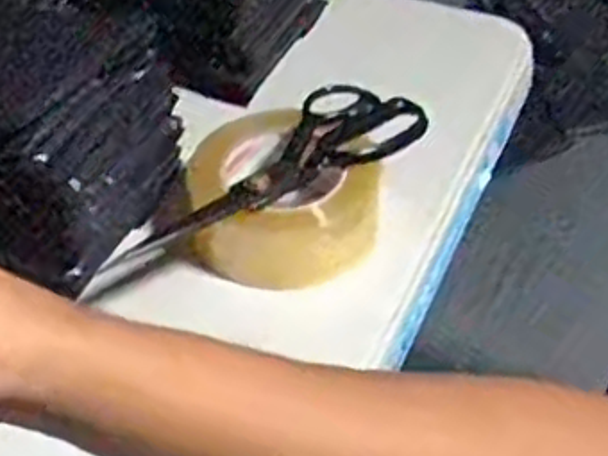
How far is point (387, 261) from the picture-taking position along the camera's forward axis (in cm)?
69.2

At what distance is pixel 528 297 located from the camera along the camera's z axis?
3.286 ft

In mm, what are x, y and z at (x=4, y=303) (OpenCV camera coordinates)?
(-100, 25, 334)

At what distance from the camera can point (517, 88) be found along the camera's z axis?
31.22 inches

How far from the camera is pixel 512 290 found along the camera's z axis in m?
1.003

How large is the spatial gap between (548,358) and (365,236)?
497 mm

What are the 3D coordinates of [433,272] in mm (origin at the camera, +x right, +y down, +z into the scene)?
(81, 28, 634)

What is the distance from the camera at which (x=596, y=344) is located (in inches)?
40.74

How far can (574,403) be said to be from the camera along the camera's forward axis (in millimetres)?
407

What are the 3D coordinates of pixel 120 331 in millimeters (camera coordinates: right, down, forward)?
(-65, 36, 354)

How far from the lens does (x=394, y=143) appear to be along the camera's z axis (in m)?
0.642

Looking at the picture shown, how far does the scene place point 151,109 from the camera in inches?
24.82

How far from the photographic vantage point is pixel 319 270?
0.622 m
